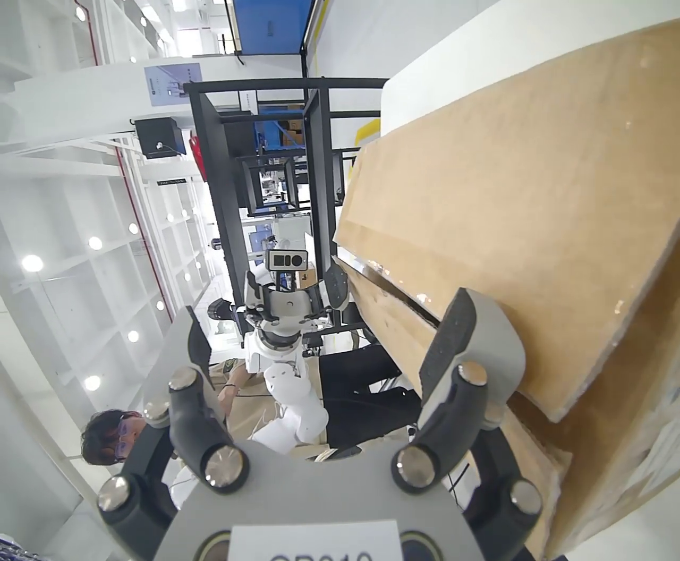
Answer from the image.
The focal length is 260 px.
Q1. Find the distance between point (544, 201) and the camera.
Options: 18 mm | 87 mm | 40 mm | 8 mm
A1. 87 mm

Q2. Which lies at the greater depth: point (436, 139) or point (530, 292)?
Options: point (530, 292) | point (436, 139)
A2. point (436, 139)

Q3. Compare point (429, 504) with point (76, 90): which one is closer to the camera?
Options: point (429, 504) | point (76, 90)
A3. point (429, 504)

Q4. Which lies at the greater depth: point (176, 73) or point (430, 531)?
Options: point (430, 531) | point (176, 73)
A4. point (176, 73)

